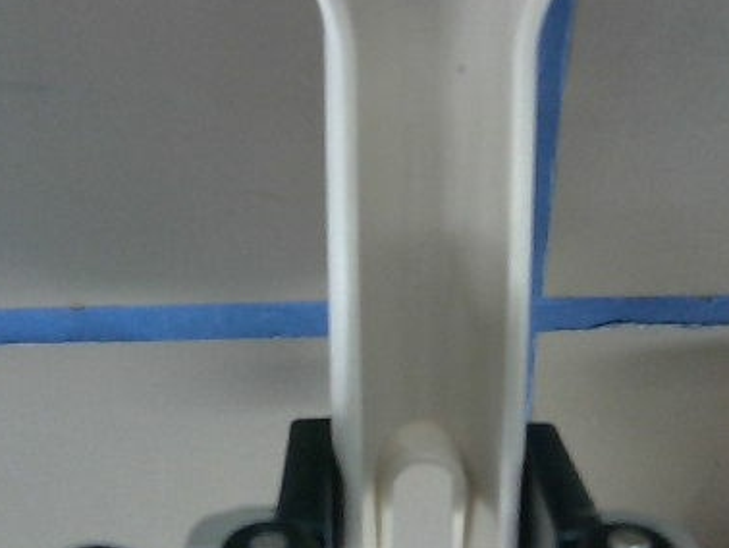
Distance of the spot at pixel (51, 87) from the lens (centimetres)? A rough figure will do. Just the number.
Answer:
18
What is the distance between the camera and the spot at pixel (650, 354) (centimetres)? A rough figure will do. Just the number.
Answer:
22
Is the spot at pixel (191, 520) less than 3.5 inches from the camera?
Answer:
no
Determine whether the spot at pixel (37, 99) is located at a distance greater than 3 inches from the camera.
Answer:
yes
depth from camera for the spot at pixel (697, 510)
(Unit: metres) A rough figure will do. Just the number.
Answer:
0.23
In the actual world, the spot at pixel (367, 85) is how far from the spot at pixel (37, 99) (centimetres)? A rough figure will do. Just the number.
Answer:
8
